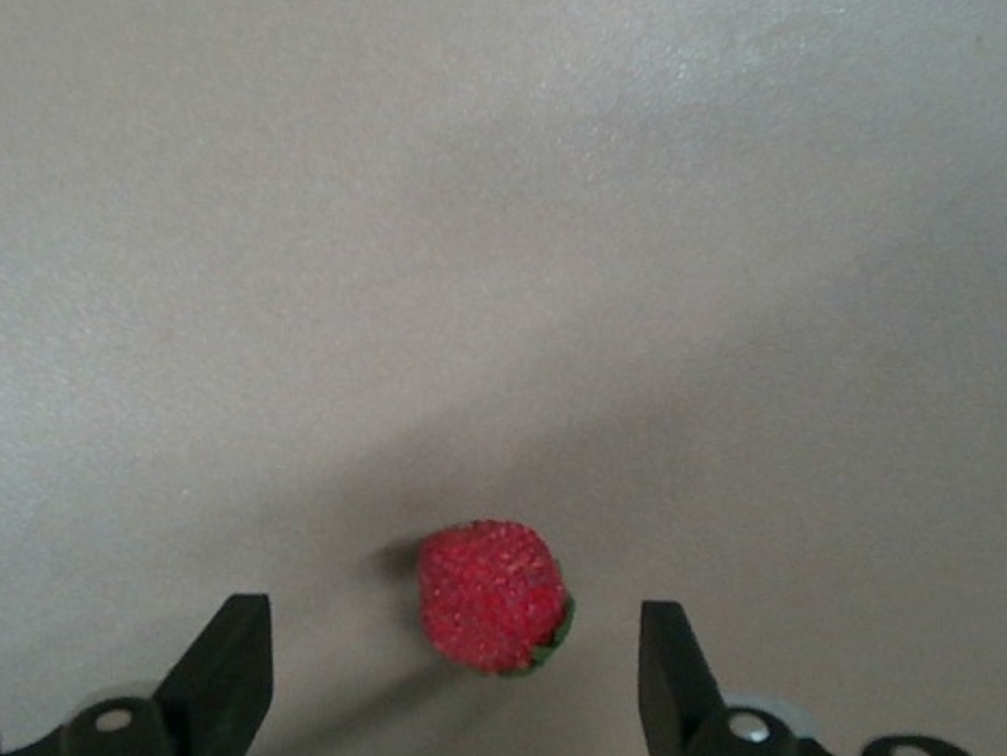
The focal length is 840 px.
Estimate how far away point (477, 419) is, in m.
0.19
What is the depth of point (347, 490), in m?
0.19
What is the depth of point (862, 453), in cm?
19.9
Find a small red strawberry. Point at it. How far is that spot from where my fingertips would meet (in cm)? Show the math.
Where the fingertips would meet: pixel (454, 664), depth ≈ 16.4 cm
Small red strawberry: pixel (497, 603), depth ≈ 17.1 cm
Ahead = object depth - fingertip depth = 17.1 - 16.4 = 0.7 cm
Right of the fingertips ≈ 0.8 cm
Down from the fingertips ≈ -1.0 cm
Distance = √(ahead² + right² + down²) = √(0.7² + 0.8² + (-1.0)²) = 1.5 cm
